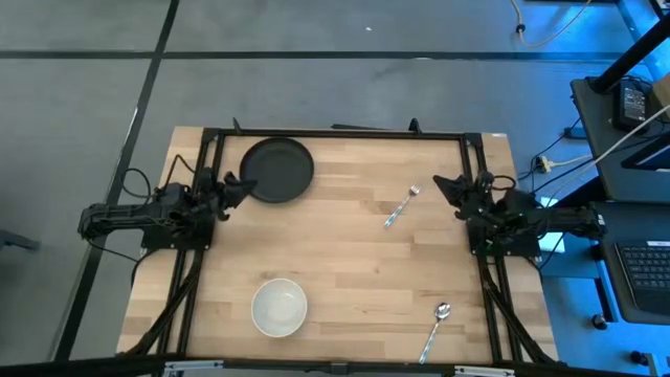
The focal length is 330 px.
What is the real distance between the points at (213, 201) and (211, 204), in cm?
0.8
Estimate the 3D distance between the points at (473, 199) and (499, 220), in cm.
12.8
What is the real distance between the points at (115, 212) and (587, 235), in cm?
125.9
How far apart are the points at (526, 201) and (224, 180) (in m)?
0.759
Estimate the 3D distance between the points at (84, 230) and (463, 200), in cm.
99.6
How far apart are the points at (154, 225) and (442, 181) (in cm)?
78.7
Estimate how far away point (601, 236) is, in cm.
90.5
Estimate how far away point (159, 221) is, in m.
0.862
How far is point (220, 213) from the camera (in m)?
0.784
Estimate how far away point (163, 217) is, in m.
0.855
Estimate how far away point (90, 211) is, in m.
0.918
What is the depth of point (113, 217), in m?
0.860
